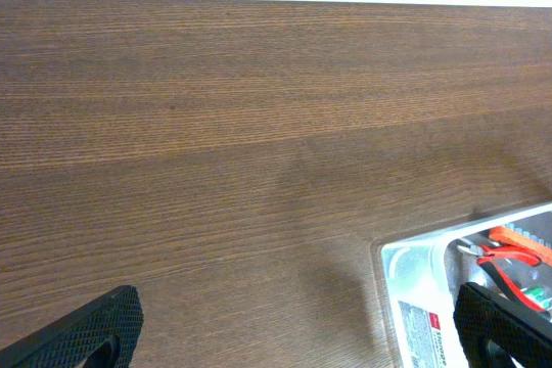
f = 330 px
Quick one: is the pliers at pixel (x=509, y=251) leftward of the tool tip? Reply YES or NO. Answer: NO
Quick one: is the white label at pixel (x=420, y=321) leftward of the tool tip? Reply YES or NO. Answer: NO
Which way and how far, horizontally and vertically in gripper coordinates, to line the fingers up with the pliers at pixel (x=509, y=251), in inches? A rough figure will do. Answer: right 9 inches and down 6 inches
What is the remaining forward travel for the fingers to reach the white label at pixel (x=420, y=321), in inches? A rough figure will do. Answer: roughly 5 inches
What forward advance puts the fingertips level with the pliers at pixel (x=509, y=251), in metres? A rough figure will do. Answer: roughly 0.23 metres
